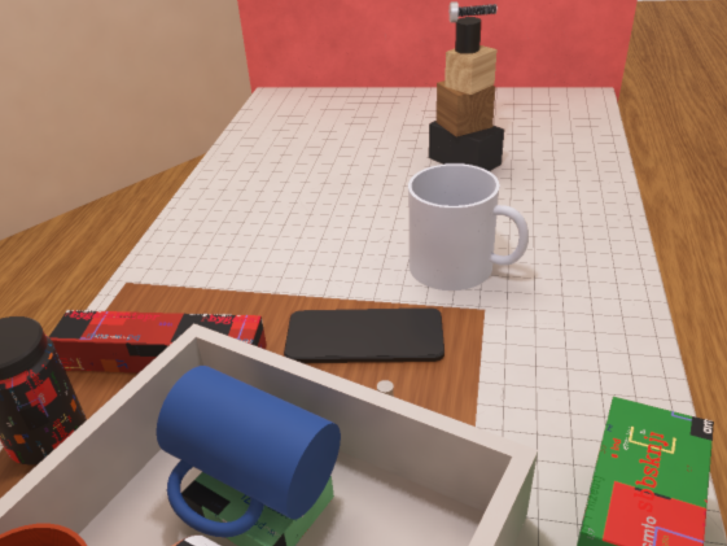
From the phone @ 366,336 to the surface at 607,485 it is 11.1 in.
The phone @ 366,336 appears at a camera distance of 25.9 in.
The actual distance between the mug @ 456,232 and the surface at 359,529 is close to 12.2 in.
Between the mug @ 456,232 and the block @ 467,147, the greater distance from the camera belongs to the block.
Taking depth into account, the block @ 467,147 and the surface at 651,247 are 10.3 in apart.
